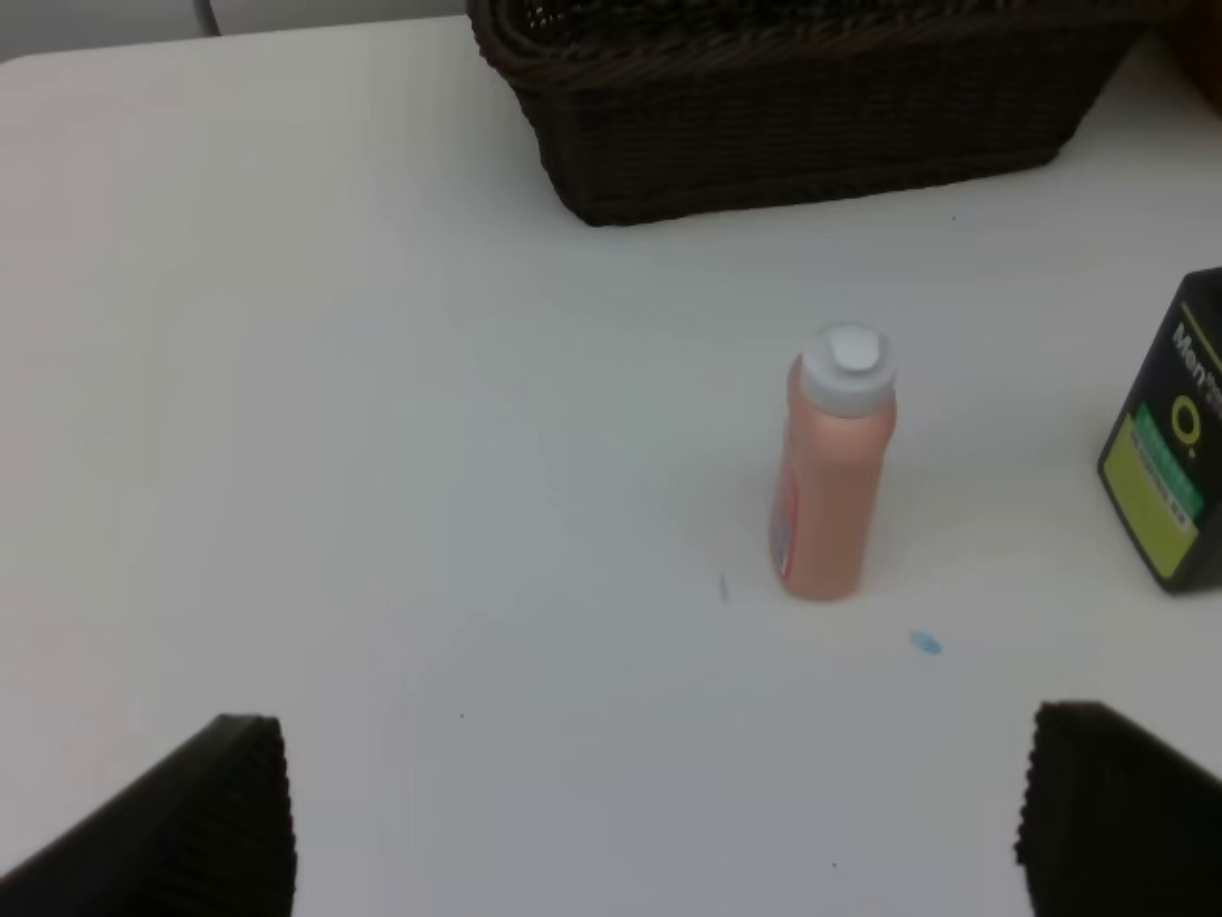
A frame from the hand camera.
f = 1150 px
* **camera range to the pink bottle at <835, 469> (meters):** 0.36
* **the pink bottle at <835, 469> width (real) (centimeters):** 3
